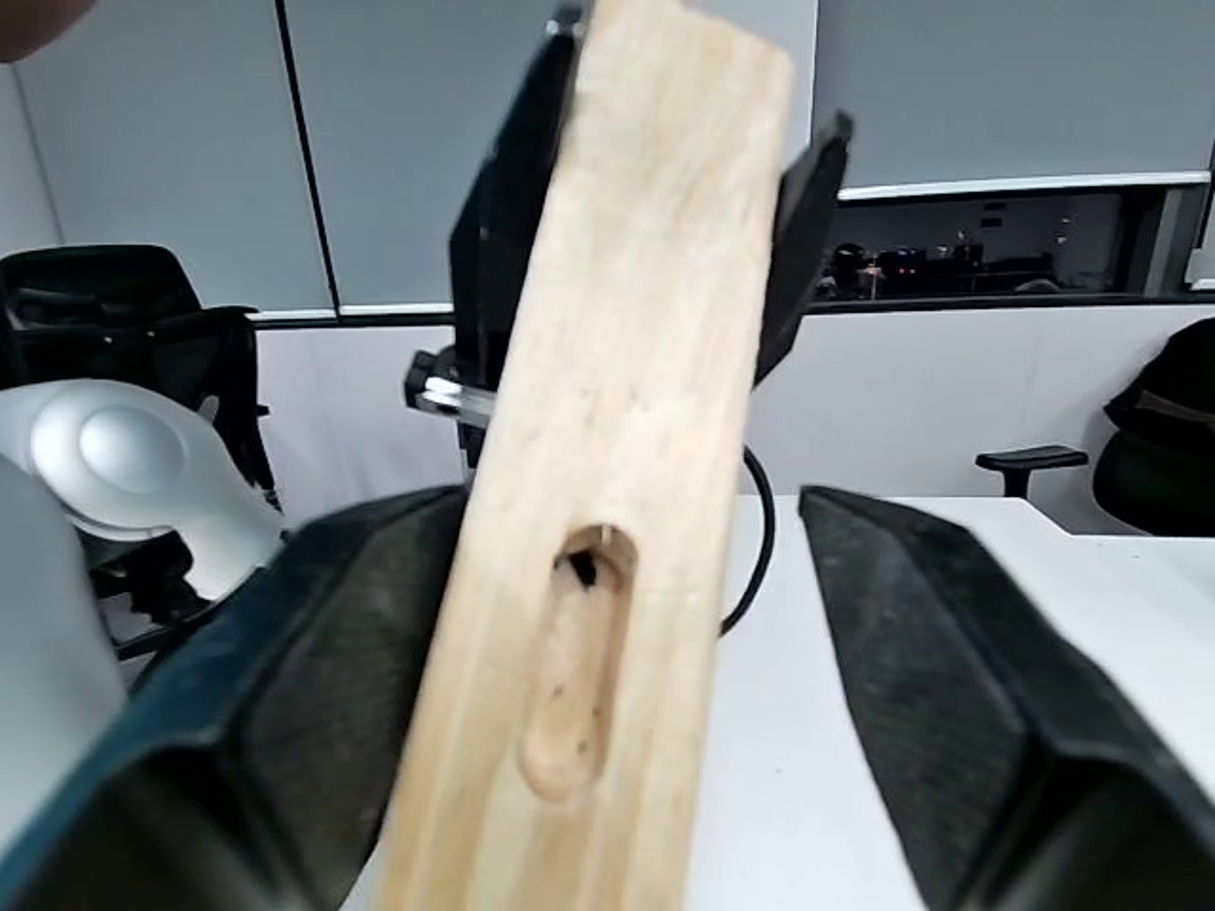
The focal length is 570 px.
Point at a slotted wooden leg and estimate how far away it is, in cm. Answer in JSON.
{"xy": [545, 788], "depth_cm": 7.4}
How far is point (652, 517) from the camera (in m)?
0.08
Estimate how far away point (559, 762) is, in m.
0.08
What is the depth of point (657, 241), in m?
0.09
